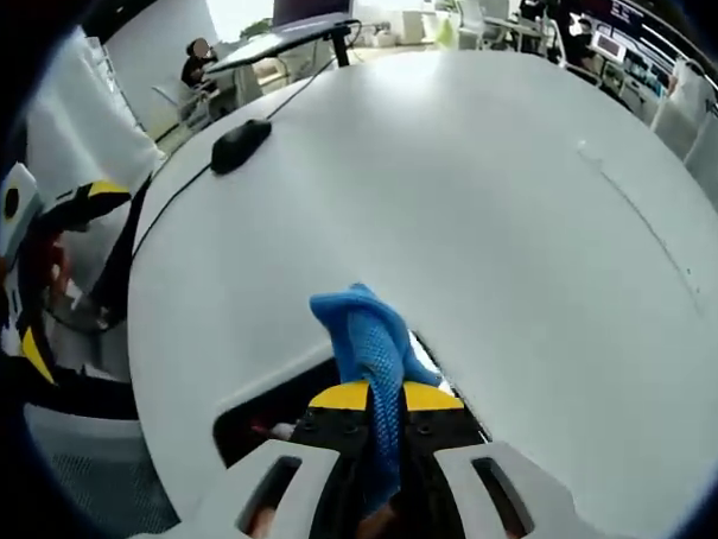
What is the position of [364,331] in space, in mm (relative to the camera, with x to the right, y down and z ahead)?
(3, 30, 118)

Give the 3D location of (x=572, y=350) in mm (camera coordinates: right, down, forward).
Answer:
(143, 55, 116)

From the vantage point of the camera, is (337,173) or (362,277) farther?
(337,173)

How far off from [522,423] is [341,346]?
0.120 m

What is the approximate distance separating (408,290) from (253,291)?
0.115 meters

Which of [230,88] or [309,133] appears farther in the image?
[230,88]

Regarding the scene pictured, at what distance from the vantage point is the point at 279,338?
0.158 m

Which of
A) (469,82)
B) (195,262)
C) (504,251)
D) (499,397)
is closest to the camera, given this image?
(499,397)

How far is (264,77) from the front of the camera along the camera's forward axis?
2.890 metres

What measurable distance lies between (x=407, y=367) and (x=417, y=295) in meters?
0.056

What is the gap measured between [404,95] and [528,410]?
1.279 ft

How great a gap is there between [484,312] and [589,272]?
107 millimetres

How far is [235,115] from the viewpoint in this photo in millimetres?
378

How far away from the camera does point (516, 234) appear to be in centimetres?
16.5

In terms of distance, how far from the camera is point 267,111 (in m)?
0.348

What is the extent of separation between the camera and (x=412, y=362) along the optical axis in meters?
0.115

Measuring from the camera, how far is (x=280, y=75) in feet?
9.103

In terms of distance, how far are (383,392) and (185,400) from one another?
16.6 centimetres

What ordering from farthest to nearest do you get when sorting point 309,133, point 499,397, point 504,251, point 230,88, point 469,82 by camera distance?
1. point 230,88
2. point 469,82
3. point 309,133
4. point 504,251
5. point 499,397

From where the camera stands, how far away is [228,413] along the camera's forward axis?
0.133m

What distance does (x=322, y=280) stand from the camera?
0.569 ft

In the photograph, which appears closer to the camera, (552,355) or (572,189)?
(552,355)

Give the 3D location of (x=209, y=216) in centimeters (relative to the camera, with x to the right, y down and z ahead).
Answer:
(-16.4, -5.7, 23.4)
